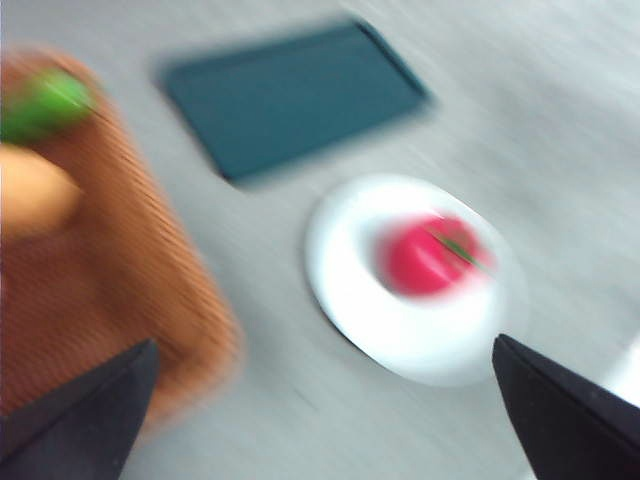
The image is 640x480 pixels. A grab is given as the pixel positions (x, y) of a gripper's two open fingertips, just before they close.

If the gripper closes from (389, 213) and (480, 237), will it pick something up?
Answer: No

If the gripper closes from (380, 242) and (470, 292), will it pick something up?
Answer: Yes

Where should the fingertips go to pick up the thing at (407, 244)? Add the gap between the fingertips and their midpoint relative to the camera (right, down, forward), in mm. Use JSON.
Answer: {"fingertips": [[388, 223], [467, 300]], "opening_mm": 90, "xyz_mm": [83, 17, 377]}

